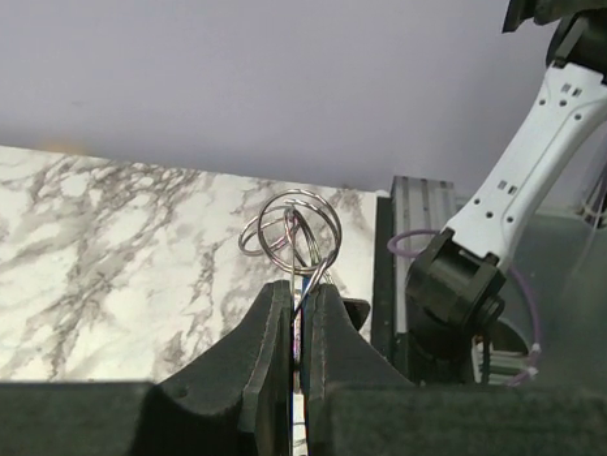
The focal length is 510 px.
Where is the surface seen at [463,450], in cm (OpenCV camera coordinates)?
(1.0, 1.4, 3.1)

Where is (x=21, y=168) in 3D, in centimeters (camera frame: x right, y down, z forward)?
(-41.4, -8.7, 76.4)

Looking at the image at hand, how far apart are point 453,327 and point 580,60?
0.265 meters

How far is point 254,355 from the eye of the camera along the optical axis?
0.090 meters

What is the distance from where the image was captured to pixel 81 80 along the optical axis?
2.466 ft

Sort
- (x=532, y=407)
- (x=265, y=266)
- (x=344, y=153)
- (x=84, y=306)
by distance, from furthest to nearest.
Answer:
(x=344, y=153) → (x=265, y=266) → (x=84, y=306) → (x=532, y=407)

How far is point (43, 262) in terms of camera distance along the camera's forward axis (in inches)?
24.70

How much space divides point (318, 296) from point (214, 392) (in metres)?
0.058

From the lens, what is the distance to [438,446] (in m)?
0.031

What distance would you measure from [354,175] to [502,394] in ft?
2.550

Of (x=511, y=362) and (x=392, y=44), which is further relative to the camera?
(x=392, y=44)

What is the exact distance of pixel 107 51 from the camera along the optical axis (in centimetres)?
71.8

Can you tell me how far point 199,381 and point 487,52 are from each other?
67.7cm

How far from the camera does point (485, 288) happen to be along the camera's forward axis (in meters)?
0.439

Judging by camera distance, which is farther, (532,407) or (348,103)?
(348,103)

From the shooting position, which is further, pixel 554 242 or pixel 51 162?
pixel 51 162

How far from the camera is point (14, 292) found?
0.590 meters

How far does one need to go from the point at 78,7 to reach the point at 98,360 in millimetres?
461

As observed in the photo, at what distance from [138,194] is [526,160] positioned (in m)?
0.520

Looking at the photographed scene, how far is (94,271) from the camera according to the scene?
2.036 ft

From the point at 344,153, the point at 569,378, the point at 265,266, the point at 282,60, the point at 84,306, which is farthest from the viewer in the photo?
the point at 344,153

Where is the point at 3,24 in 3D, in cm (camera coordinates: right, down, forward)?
(-41.0, -27.8, 71.1)

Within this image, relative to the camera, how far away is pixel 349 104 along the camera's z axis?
2.375 feet
